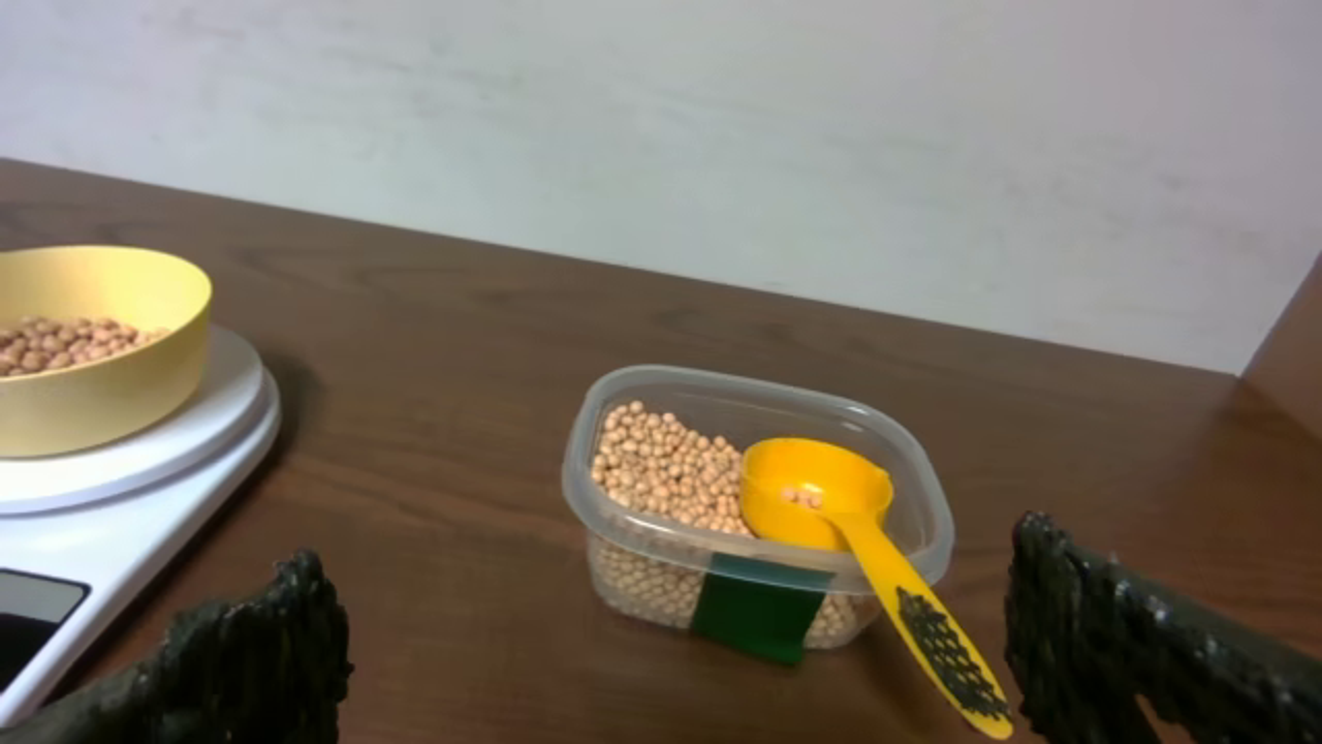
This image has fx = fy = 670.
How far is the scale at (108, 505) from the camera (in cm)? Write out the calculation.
Actual size ≈ 6.3 cm
Edge pixels: (40, 459), (159, 567)
Size in pixels = √((159 − 40)² + (567 − 459)²) = 161 px
Depth = focal length × actual size / size in pixels = 670 × 6.3 / 161 = 26.2 cm
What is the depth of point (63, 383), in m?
0.242
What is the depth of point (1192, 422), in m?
0.538
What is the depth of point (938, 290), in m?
0.609
